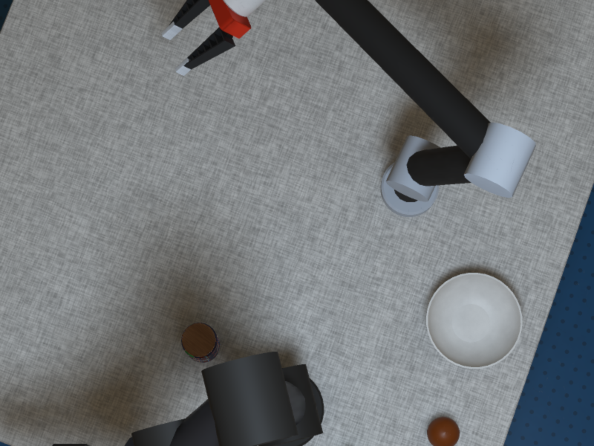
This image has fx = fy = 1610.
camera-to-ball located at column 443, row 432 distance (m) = 2.76
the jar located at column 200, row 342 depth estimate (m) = 2.70
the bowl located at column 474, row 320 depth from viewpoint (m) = 2.84
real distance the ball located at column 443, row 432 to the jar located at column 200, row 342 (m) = 0.45
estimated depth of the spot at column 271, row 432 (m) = 2.16
